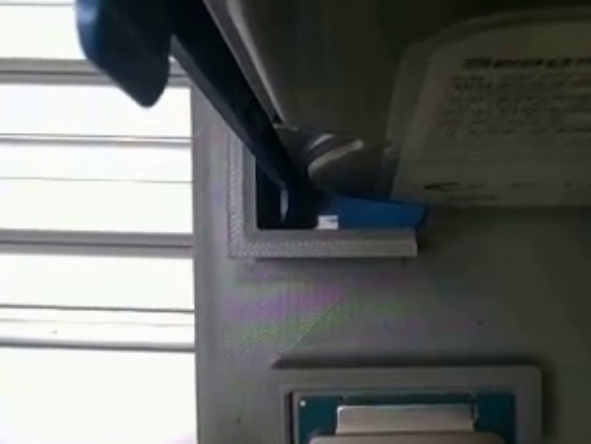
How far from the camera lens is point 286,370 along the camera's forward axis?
0.159m

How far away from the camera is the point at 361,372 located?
158 millimetres

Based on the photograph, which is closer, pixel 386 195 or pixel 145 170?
pixel 386 195

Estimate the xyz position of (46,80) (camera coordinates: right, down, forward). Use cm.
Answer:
(-5.8, -3.3, 18.4)

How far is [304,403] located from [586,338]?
0.064 meters

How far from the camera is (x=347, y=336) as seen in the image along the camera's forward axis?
6.50 inches

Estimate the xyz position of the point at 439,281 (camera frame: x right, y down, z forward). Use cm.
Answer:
(3.2, 1.3, 16.4)

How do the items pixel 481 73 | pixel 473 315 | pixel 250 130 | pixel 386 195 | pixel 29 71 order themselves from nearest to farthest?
1. pixel 481 73
2. pixel 250 130
3. pixel 386 195
4. pixel 473 315
5. pixel 29 71

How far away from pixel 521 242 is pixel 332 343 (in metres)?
0.047

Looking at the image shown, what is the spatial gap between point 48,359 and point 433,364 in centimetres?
9.1

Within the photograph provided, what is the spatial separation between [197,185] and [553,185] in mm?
82

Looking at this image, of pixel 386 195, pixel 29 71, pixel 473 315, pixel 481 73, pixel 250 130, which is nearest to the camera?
pixel 481 73

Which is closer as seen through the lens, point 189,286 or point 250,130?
point 250,130

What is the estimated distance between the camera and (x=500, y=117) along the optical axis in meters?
0.073

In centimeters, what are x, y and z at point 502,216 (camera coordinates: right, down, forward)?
(4.6, -0.1, 16.3)

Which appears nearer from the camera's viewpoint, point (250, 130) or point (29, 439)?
point (250, 130)

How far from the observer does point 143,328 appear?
178mm

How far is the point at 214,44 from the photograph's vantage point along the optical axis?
63 mm

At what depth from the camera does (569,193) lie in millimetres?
136

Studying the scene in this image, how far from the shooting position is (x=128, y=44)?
45mm

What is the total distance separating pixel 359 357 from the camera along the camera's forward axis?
0.164 metres

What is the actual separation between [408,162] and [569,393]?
8.8 cm

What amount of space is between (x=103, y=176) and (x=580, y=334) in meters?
0.115
